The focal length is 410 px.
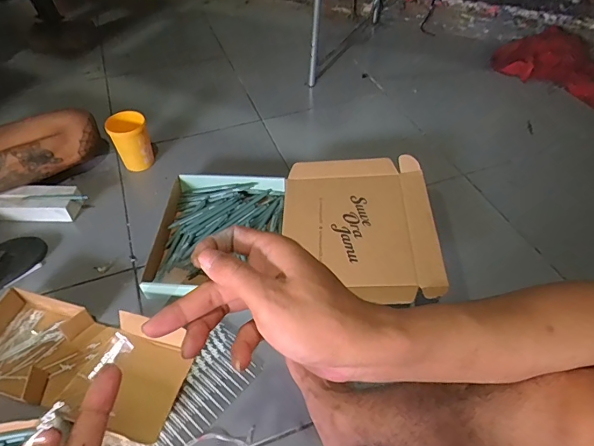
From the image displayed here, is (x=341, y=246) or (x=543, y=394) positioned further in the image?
(x=341, y=246)

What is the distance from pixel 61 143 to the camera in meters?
0.93

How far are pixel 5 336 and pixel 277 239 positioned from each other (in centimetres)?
70.4

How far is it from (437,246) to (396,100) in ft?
2.04

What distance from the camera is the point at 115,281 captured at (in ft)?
2.65

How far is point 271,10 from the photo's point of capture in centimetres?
168.4

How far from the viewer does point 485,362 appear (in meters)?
0.27

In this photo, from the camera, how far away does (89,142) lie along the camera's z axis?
0.97m

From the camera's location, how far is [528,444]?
29.0 centimetres

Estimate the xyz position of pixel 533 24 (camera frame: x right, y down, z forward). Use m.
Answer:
(0.752, -0.630, 1.302)

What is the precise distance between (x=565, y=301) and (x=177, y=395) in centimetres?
57.6

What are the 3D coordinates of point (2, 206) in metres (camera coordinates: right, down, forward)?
(-0.645, -0.035, 0.890)

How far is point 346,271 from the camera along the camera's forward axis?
29.35 inches

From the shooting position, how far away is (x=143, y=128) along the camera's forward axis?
0.96 metres

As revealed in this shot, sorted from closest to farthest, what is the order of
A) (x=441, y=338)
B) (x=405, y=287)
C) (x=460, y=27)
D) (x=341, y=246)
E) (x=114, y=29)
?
1. (x=441, y=338)
2. (x=405, y=287)
3. (x=341, y=246)
4. (x=460, y=27)
5. (x=114, y=29)

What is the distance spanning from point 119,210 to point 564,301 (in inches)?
34.68

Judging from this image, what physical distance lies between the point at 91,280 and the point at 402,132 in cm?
89.9

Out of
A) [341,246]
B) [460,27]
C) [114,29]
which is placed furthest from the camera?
[114,29]

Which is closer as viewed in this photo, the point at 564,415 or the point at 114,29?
the point at 564,415

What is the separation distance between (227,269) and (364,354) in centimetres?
9.9

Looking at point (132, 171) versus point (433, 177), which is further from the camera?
point (433, 177)

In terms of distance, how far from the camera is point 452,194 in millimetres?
1029

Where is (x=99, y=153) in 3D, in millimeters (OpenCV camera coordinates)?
(-511, -178, 1050)
